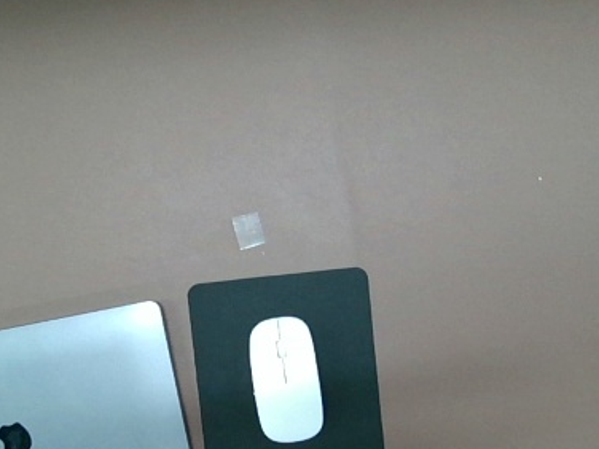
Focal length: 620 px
Which direction word would guide someone correctly about where the closed silver laptop is relative to the white mouse, right or left?
A. left B. right
Answer: A
Which horizontal direction in the image must a gripper holding the closed silver laptop go to deliver it to the white mouse, right or left?
A. left B. right
Answer: B
